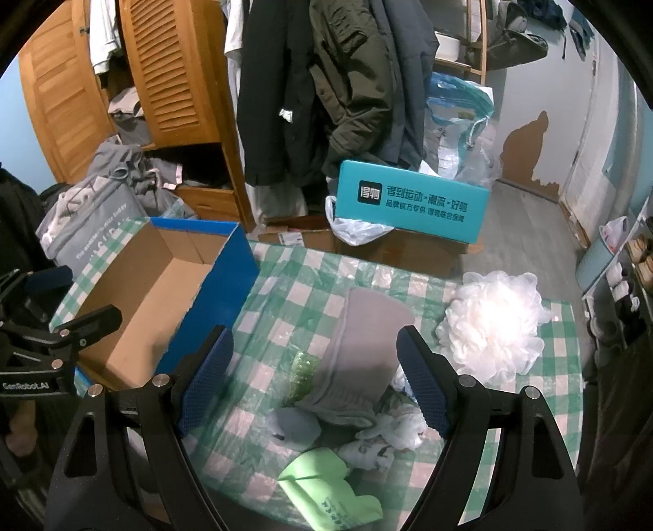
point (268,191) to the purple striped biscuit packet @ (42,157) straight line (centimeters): not in the image
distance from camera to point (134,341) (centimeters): 34.6
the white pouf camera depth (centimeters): 23.2
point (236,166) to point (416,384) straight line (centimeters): 90.1
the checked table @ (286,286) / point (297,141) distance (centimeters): 39.5
